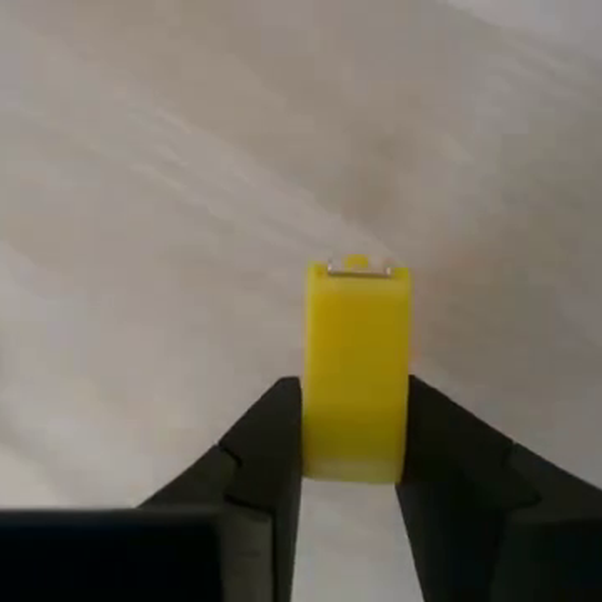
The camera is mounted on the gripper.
the yellow staple remover major axis length (m): 0.04
depth reading for the table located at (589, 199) (m): 0.10
measured depth of the yellow staple remover (m): 0.09
